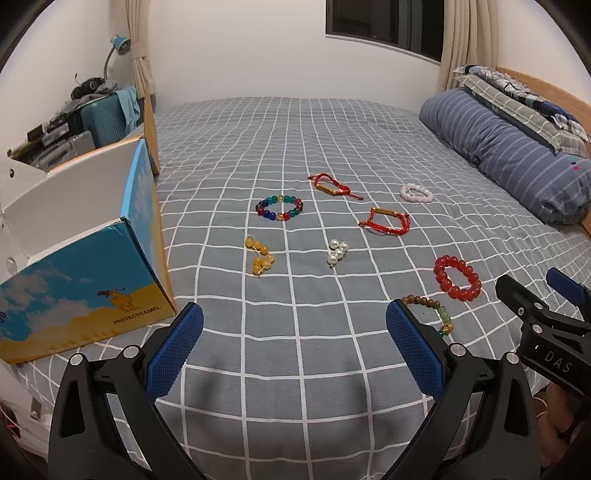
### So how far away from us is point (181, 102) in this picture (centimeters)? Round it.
Roughly 98 centimeters.

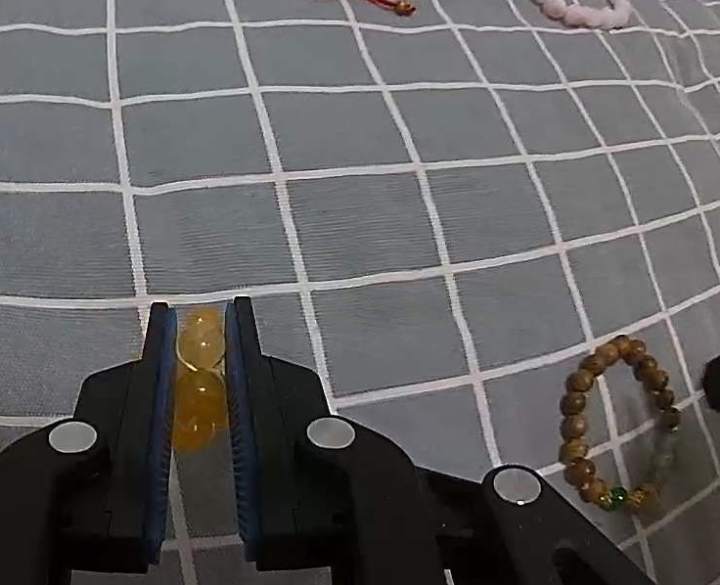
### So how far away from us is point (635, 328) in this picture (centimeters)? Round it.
Roughly 22 centimeters.

